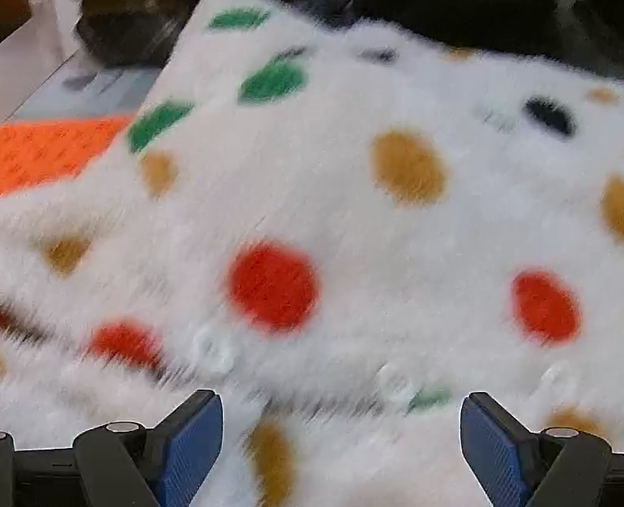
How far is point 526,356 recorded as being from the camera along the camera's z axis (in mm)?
237

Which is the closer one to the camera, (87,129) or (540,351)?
(540,351)

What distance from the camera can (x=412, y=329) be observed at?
23.9cm

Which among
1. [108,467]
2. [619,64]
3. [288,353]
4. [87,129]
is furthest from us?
[619,64]

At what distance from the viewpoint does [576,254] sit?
0.275 meters

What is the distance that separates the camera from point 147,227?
0.247m

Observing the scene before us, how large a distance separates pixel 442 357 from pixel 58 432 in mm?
146

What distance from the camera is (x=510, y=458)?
3.98 inches

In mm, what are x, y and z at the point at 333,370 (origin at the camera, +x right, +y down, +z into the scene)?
(8, 45, 230)

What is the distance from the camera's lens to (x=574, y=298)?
25.9 cm

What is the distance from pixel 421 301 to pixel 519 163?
10.6 cm

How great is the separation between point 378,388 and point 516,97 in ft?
0.752

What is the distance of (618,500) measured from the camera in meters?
0.082

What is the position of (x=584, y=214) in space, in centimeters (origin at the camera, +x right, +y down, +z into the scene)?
(13.8, -2.0, 28.6)

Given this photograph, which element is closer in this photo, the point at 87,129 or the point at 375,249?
the point at 375,249

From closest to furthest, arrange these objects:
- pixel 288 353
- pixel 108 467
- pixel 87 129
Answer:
1. pixel 108 467
2. pixel 288 353
3. pixel 87 129

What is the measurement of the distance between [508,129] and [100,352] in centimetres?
25.2

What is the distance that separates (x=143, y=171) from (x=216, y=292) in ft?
0.247

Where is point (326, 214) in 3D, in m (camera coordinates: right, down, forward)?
(0.006, -0.016, 0.253)

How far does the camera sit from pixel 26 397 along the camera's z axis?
0.171 metres

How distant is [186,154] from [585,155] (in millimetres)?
235

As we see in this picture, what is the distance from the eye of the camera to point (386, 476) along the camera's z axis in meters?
0.201

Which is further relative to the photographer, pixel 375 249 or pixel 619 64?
pixel 619 64
